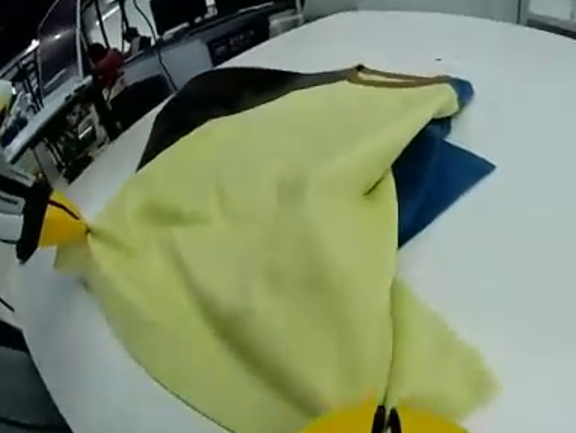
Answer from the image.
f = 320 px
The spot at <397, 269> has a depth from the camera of 17.0 centimetres.
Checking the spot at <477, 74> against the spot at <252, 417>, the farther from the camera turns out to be the spot at <477, 74>.
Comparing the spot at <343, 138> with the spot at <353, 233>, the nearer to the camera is the spot at <353, 233>.
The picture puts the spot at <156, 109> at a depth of 56.8 centimetres.
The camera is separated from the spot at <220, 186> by 26.7 centimetres.
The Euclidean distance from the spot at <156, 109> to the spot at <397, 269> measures 57.2 centimetres.
